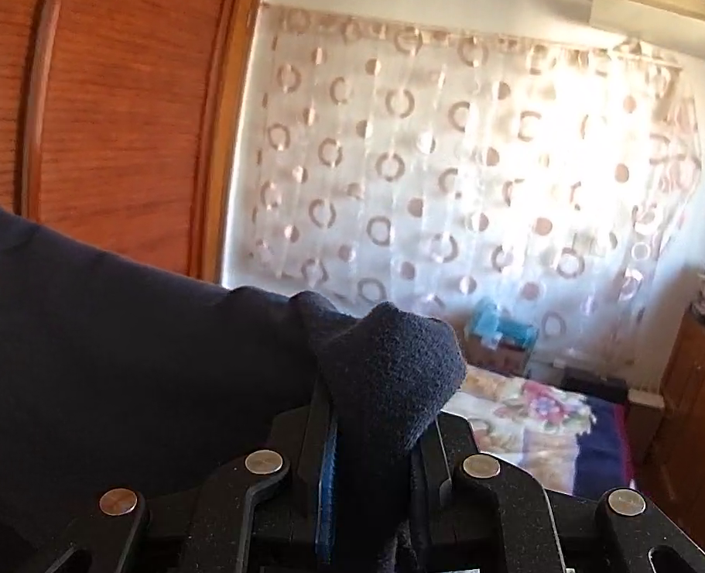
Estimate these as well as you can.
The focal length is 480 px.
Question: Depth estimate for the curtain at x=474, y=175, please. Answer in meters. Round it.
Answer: 2.1

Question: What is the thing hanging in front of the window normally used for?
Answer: It is used to soften or block daylight and give privacy.

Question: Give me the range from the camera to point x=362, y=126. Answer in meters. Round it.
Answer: 2.2

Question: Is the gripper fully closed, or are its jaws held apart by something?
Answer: Held slightly apart by cloth

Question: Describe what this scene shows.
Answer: A black gripper is in a bedroom, pinching a piece of dark cloth. Behind it are a bed with a floral cover, a sunlit window with a patterned curtain, and reddish-brown wooden panels on the left. Some boxes and other items sit near the window.

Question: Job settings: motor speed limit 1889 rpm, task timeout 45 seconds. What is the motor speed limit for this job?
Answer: 1889 rpm

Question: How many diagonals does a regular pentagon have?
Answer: A regular pentagon has five diagonals.

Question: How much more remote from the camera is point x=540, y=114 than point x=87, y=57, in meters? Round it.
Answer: 1.0

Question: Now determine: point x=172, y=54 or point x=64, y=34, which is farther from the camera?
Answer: point x=172, y=54

